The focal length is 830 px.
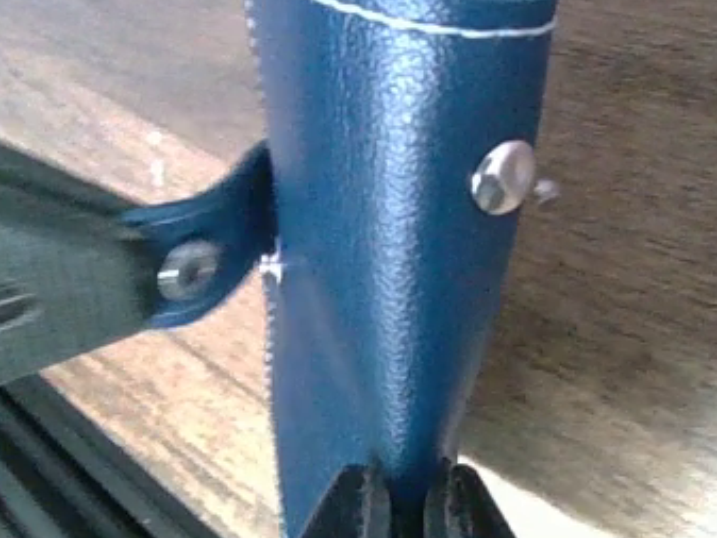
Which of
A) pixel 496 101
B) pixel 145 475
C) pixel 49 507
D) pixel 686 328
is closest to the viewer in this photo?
pixel 496 101

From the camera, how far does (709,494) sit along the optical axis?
0.133m

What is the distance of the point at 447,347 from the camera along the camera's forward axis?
0.252 ft

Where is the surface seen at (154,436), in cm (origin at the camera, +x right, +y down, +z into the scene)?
(-5.7, 4.7, 23.8)

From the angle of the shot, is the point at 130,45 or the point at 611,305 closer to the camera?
the point at 611,305

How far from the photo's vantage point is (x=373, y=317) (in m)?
0.078

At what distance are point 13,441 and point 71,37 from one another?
0.489ft

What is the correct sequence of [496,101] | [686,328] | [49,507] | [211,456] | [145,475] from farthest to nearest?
1. [49,507]
2. [145,475]
3. [211,456]
4. [686,328]
5. [496,101]

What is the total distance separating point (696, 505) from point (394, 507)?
0.074 metres

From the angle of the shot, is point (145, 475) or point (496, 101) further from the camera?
point (145, 475)

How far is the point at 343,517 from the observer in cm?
8.0

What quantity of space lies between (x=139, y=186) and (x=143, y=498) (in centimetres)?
9.4

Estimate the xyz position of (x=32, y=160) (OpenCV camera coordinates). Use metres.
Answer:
(-0.045, -0.015, 0.116)

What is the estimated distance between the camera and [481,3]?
0.203 ft

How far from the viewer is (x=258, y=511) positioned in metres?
0.209

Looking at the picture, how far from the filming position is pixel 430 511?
3.26 inches

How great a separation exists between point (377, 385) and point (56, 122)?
21.5 cm

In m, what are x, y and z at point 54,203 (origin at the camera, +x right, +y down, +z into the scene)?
(-0.041, -0.009, 0.112)

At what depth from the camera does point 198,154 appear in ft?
0.706

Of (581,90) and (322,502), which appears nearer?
(322,502)

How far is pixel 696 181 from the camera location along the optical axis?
13.0 cm

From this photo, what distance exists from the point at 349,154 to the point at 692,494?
0.095 metres
